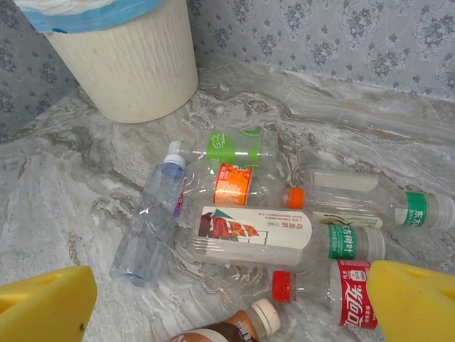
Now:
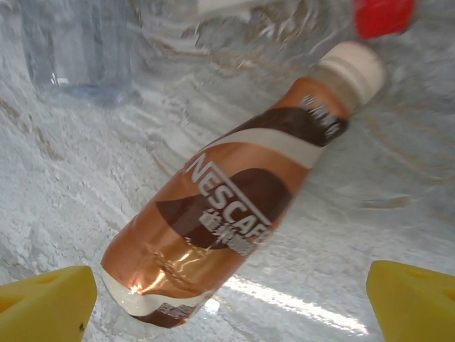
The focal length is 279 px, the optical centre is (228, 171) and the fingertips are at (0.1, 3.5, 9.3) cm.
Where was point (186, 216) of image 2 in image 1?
out of view
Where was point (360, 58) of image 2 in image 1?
[268, 309]
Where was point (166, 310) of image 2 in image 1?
out of view
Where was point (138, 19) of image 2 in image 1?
[174, 246]
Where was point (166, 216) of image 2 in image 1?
out of view
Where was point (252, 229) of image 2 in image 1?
out of view
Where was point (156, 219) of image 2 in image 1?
out of view
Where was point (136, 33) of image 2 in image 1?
[171, 252]
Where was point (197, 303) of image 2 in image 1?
out of view
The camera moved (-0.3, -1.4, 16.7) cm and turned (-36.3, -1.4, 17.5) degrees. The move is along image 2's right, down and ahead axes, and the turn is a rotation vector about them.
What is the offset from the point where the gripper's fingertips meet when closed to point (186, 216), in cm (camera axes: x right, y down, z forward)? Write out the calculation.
Match in image 1: out of view, so can't triangulate
Estimated depth ≈ 11.8 cm
Right of the camera = (x − centre x) × depth / focal length = (186 − 228) × 11.8 / 279 = -1.8 cm
Down from the camera = (y − centre y) × depth / focal length = (216 − 171) × 11.8 / 279 = 1.9 cm
Offset = (right, down, depth) − fingertips = (-1.8, 1.9, 11.8) − (0.1, 3.5, 9.3) = (-1.9, -1.6, 2.5) cm
Between the fingers? no
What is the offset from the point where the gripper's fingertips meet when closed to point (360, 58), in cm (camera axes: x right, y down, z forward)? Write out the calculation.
Match in image 1: (268, 309)
Lens distortion: small
Without the rotation = (268, 309) rotated by (36.3, 1.4, -17.5) degrees = (282, 107)
Parallax in x = 282 − 360 = -78 px
Pixels from centre = 282 − 228 = 54 px
Depth = (focal length × move right − pixels from centre × move ahead) / parallax = (279 × (-0.3) − 54 × 16.7) / (-78) = (-83.7 − 901.8) / (-78) = -985.5 / (-78) = 12.6 cm
Right of the camera = (x − centre x) × depth / focal length = (360 − 228) × 12.6 / 279 = 6.0 cm
Down from the camera = (y − centre y) × depth / focal length = (58 − 171) × 12.6 / 279 = -5.1 cm
Offset = (right, down, depth) − fingertips = (6.0, -5.1, 12.6) − (0.1, 3.5, 9.3) = (5.9, -8.6, 3.3) cm
Between the fingers? no
